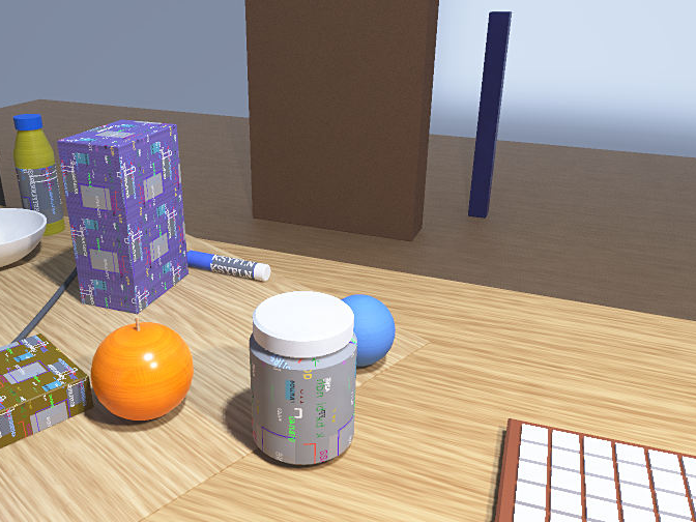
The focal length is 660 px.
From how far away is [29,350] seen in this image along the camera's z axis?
19.04 inches

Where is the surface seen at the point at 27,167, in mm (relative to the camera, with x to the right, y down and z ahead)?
(-368, -108, 735)

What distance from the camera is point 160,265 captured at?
0.623 m

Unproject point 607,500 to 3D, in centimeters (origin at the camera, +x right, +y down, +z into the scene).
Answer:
(14.8, 13.7, 38.5)

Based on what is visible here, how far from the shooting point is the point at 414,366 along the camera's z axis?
535 millimetres

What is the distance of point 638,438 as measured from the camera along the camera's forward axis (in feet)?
1.514

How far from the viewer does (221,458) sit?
0.424 metres

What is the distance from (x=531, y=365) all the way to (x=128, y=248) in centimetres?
35.6

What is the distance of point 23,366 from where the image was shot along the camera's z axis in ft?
1.523

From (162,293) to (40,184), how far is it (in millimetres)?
241

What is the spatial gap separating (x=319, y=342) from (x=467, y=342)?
225 millimetres

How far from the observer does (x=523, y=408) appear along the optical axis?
488 mm

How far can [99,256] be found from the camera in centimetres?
58.4

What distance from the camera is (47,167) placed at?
2.448ft

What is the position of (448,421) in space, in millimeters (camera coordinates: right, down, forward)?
(71, 114, 471)

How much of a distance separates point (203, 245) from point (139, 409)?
34.4 centimetres
